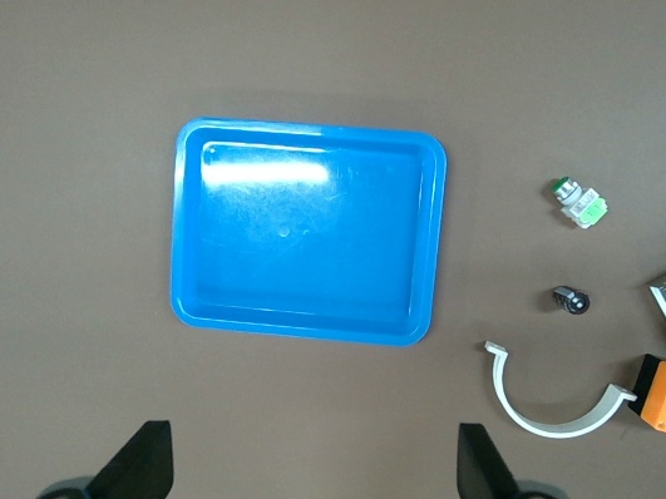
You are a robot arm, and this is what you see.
**Can you tell how far the spot at pixel (611, 403) is from the camera?
(A) 0.343 metres (B) 0.602 metres**
B

**Tell me the distance between the camera and the spot at pixel (514, 409).
(A) 0.177 metres (B) 0.630 metres (C) 0.094 metres (D) 0.334 metres**
B

**Depth estimate for the spot at pixel (626, 261), please.
(A) 0.876 metres (B) 0.602 metres**
B

**What's the range from the camera to the spot at pixel (133, 256)?
(A) 0.301 metres (B) 0.064 metres (C) 0.652 metres (D) 0.139 metres**
C

**Report the point-to-point distance between the spot at pixel (514, 409) and the spot at pixel (133, 256).
(A) 1.026 metres (B) 0.546 metres (C) 0.291 metres**
B

**What distance separates the spot at pixel (93, 352) from the camera?
(A) 0.668 metres (B) 0.324 metres (C) 0.465 metres (D) 0.960 metres**
A

**The spot at pixel (127, 112) — depth?
(A) 1.311 metres (B) 0.636 metres**
B

